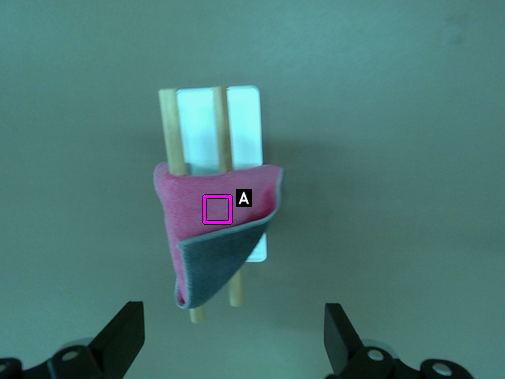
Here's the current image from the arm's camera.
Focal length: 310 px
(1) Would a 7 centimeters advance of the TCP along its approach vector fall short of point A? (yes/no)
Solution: Yes.
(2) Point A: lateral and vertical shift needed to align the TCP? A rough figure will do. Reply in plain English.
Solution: The sideways and vertical offset from the gripper's axis to point A is 3 centimeters to the left and 3 centimeters up.
